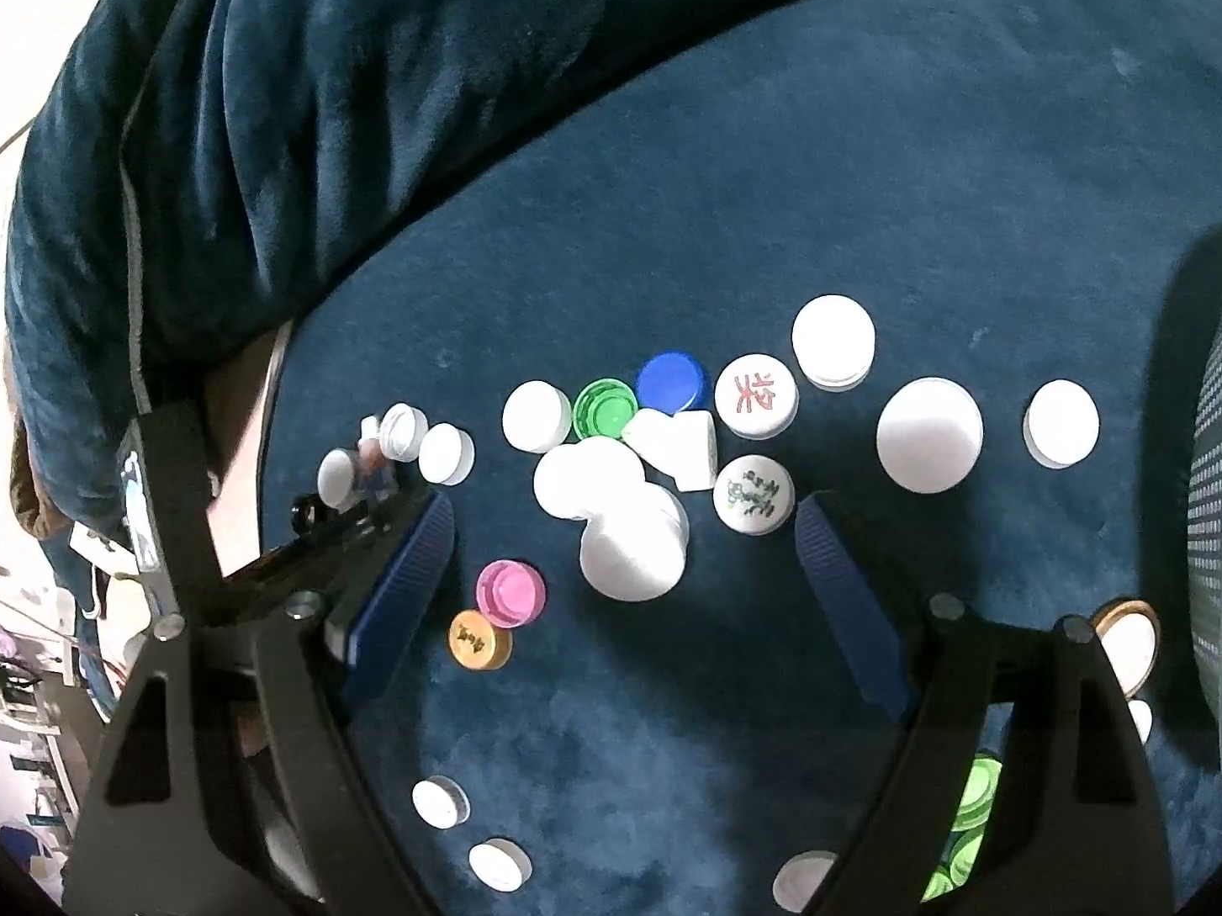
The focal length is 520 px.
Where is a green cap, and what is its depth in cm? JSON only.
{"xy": [604, 405], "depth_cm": 19.8}
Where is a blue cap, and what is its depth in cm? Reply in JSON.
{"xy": [669, 386], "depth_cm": 18.7}
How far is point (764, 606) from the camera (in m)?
0.161
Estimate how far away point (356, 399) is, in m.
0.270
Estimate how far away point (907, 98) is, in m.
0.192
